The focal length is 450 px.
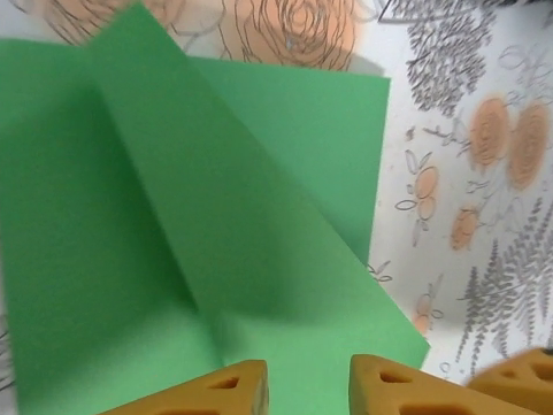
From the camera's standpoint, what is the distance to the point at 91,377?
0.096 metres

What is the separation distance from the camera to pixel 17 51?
0.074 metres

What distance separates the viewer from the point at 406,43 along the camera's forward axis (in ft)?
0.434

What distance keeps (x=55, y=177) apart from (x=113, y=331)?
0.115 feet

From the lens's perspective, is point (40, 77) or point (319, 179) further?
point (319, 179)

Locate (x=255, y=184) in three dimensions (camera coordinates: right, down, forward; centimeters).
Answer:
(-0.4, -0.5, 9.8)

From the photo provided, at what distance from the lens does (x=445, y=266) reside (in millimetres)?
180

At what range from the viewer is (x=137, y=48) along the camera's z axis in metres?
0.082

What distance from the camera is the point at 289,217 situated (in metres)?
0.104

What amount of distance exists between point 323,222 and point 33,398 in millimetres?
70

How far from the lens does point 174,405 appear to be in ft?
0.238

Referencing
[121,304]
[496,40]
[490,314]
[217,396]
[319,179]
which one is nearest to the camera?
[217,396]

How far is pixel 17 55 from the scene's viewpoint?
7.5cm

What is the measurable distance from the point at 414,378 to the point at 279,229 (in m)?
0.043

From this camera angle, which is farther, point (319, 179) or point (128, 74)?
point (319, 179)

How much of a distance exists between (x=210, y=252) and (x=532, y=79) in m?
0.166

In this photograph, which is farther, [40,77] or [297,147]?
[297,147]

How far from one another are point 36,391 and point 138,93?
6.1cm

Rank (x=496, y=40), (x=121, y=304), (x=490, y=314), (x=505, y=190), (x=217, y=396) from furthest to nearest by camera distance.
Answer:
(x=490, y=314)
(x=505, y=190)
(x=496, y=40)
(x=121, y=304)
(x=217, y=396)

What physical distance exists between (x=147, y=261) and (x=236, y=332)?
2.8 cm

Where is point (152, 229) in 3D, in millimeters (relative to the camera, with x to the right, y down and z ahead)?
(-26, 5, 96)

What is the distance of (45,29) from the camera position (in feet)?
0.251

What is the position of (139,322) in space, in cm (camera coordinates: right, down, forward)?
(-3.0, 2.5, 10.0)
